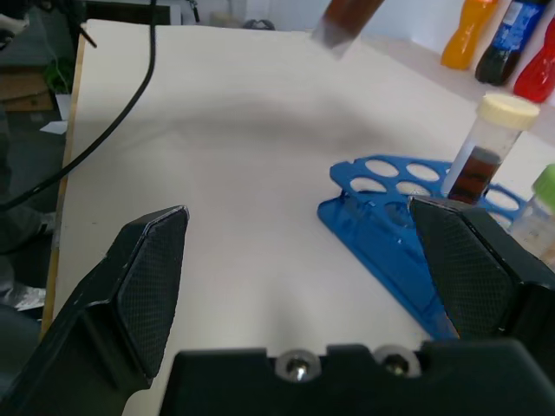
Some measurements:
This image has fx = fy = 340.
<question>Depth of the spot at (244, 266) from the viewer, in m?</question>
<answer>~0.232 m.</answer>
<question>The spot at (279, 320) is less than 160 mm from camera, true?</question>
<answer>No.</answer>
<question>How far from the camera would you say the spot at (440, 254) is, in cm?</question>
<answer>~8.5 cm.</answer>
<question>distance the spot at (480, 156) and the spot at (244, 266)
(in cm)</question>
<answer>~17.6 cm.</answer>
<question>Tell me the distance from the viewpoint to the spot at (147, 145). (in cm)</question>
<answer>~32.9 cm.</answer>
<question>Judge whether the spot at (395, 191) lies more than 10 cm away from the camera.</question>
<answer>Yes.</answer>
